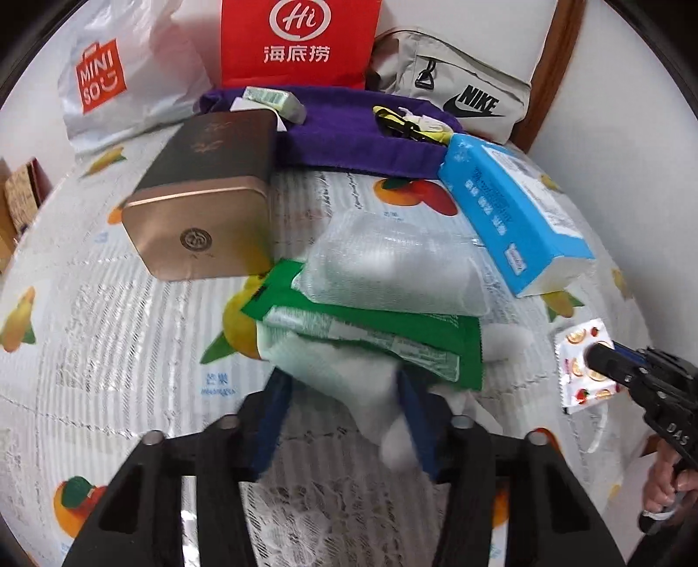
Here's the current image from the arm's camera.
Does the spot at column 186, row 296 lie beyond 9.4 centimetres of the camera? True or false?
true
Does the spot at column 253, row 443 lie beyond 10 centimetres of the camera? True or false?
false
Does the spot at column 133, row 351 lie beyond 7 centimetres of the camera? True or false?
true
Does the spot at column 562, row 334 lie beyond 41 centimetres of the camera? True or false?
false
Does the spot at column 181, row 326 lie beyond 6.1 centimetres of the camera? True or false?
true
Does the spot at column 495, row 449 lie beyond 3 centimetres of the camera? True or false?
true
